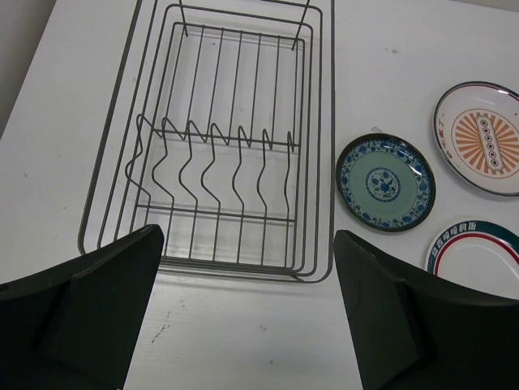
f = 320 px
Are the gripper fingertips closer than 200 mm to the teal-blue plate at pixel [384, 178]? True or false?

False

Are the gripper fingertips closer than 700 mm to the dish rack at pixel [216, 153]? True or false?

True

